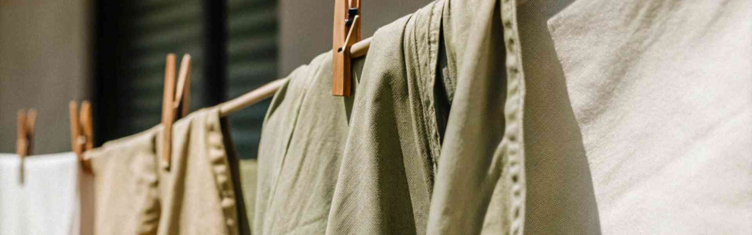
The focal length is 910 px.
From the viewpoint of this photo, the wooden clothespin at (174, 102) is 586 millimeters away.
From the lens, pixel (742, 115) is about 342 millimeters away.
In this image, the depth of pixel (540, 199) is roughly 386 millimeters.
Relative to the camera, pixel (637, 54) sits at a depth of 365 millimeters.
